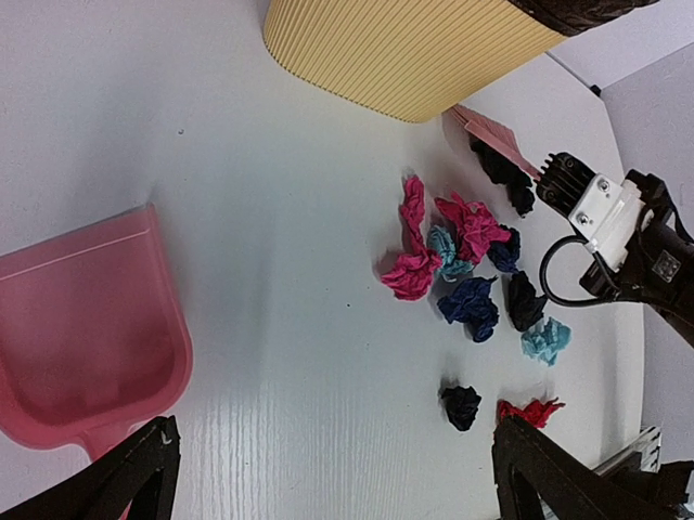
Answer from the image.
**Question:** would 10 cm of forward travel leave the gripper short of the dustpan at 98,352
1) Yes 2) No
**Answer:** 2

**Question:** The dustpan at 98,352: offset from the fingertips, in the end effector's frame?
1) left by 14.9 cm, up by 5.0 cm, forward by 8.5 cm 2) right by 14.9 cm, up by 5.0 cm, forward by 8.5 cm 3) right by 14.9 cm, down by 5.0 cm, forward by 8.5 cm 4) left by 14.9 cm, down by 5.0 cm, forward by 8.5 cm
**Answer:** 4

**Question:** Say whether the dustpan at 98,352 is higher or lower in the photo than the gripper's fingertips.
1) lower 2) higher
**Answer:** 2

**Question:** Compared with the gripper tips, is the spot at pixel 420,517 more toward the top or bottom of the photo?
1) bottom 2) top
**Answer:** 1

